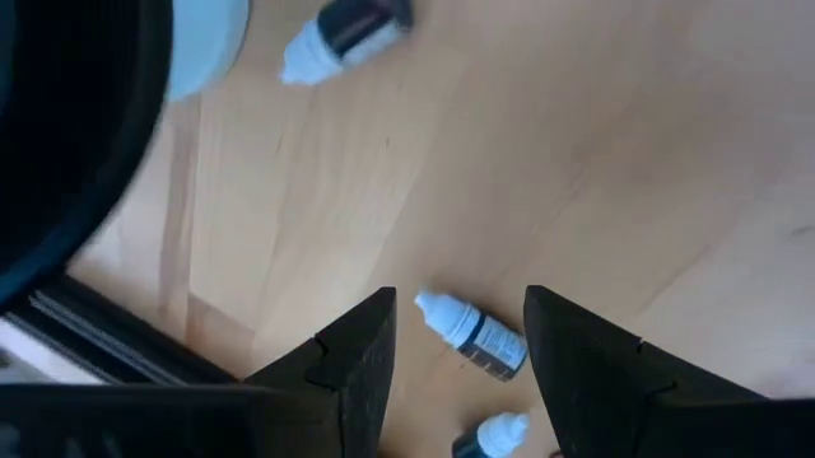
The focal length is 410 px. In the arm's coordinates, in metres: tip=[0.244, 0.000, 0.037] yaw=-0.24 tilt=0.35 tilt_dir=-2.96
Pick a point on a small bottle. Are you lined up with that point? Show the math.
Small bottle: pixel (474, 332)
Where the gripper would land: (481, 227)
Offset right in the image: about 0.002 m
Offset up in the image: about -0.040 m
Image right, in the arm's axes = (cos(yaw), sin(yaw)) = (cos(-0.24), sin(-0.24)) = (0.971, -0.238)
Image up, in the arm's axes = (-sin(yaw), cos(yaw)) = (0.238, 0.971)
Move = offset right * image right + offset up * image up = 0.002 * (0.971, -0.238) + (-0.040) * (0.238, 0.971) = (-0.008, -0.039) m
Target = tip + move = (0.244, 0.000) + (-0.008, -0.039) = (0.236, -0.039) m
Length of the move = sqrt((-0.008)^2 + (-0.039)^2) = 0.040 m
Lined up (within 0.02 m)? 0.040 >= 0.02, so no
